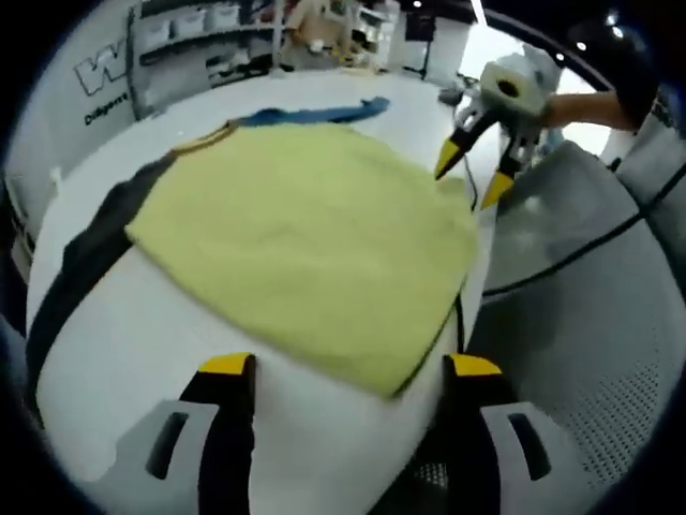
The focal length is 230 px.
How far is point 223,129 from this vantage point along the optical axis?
32.8 cm

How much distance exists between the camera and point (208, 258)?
0.516 ft

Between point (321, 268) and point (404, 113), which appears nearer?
point (321, 268)

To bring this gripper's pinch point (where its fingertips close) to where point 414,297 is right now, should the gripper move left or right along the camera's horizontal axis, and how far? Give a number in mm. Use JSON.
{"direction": "right", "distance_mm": 51}

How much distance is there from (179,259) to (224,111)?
1.635ft

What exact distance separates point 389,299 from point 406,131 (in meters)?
0.370

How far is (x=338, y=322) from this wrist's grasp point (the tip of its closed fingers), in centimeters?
2.0

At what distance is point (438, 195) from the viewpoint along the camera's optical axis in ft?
0.807

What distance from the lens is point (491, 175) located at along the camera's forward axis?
12.69 inches

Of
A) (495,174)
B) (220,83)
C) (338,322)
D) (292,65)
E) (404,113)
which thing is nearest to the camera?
(338,322)

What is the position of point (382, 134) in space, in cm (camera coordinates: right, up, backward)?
(6.0, 21.6, -35.6)

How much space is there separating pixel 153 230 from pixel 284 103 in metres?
0.462

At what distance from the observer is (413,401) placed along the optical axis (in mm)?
114

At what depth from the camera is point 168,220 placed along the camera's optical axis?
0.575 ft

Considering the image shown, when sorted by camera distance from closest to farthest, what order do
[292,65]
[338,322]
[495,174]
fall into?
[338,322] < [495,174] < [292,65]

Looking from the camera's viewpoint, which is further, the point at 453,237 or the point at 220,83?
the point at 220,83

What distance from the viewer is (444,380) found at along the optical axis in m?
0.122

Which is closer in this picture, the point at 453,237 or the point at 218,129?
the point at 453,237

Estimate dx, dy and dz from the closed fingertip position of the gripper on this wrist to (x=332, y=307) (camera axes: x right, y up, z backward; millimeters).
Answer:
(-7, 18, -24)

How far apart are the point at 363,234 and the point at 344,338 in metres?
0.091

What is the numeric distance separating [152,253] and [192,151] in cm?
21.0

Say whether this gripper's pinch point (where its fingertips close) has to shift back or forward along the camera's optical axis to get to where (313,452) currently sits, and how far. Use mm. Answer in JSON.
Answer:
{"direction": "back", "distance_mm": 34}

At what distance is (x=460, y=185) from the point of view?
274 millimetres

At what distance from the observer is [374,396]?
115 millimetres

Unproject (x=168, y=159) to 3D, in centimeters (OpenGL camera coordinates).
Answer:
(-28.6, 15.7, -25.5)

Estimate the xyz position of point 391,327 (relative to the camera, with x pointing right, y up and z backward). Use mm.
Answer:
(29, -46, -143)

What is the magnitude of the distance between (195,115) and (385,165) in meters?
0.559
